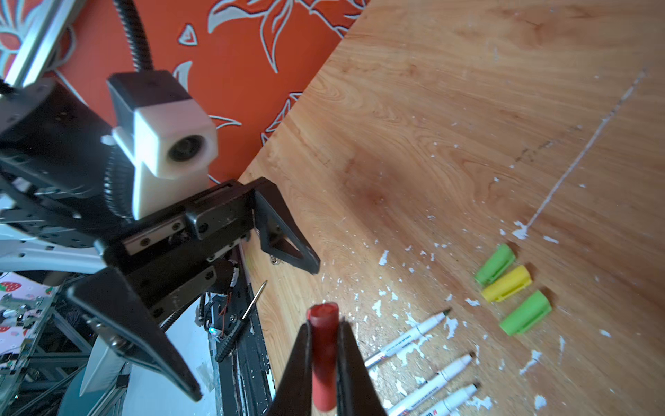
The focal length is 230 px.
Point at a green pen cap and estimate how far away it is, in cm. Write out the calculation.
Location: (534, 308)
Endpoints: (507, 334), (546, 298)
Apparent size = sqrt((546 - 507)^2 + (334 - 298)^2) = 53 px
Real size: about 4.1 cm
Depth = focal length * real size / apparent size = 230 * 4.1 / 53 = 17.8 cm
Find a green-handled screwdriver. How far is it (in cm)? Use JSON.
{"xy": [229, 340], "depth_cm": 40.1}
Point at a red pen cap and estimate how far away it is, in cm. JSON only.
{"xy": [322, 314], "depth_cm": 8.9}
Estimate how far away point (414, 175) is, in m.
0.32
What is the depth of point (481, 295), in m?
0.22
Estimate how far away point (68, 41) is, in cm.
44.4
